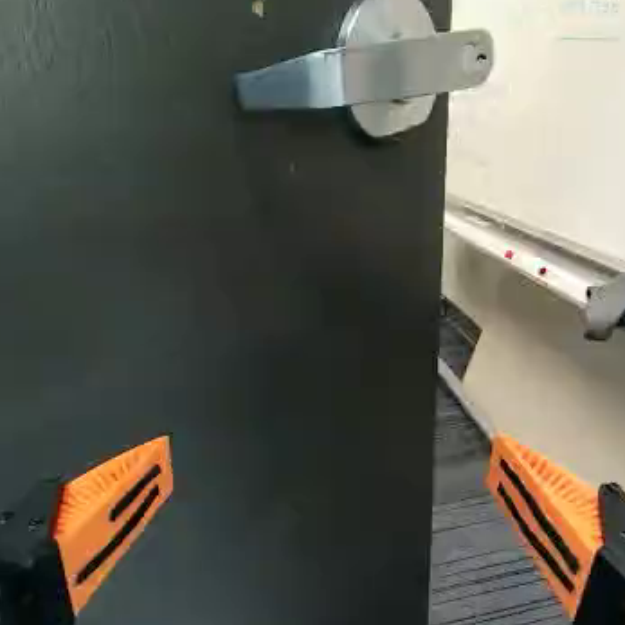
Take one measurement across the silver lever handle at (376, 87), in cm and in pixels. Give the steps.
Actual size ≈ 7.2 cm
Edges: (340, 29), (402, 130)
Apparent size = sqrt((402 - 340)^2 + (130 - 29)^2) = 119 px
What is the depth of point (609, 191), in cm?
68.3
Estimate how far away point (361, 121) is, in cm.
27.2
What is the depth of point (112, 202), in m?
0.210
